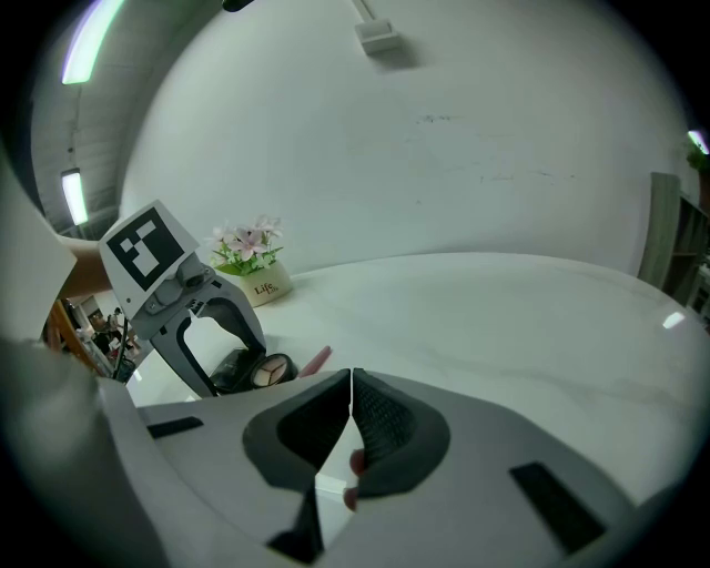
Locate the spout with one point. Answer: I can't spot any spout.
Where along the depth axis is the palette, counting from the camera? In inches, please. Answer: 6 inches
